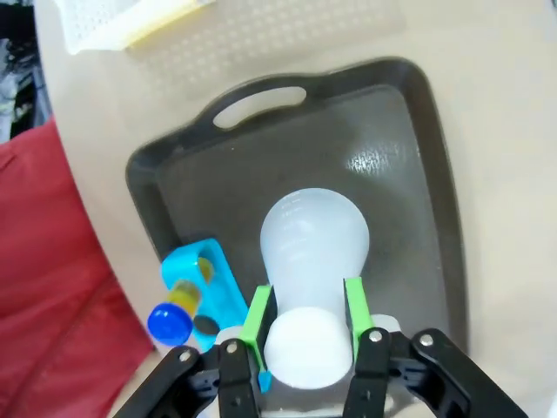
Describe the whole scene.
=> A gripper with black arms and bright green fingertips is around a translucent white bottle-like object over a dark grey tray on a pale table. Beside it on the tray is a light blue holder with a small blue-capped, yellowish container. Something red, like fabric, is at the left, and part of a white and yellow object shows at the top.
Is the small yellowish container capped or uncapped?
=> Capped
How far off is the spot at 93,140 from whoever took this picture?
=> About 302 millimetres.
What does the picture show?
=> A gripper with green fingertips holds a whitish bottle-like object above a dark tray on a pale table.
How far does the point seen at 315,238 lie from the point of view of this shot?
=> About 182 millimetres.
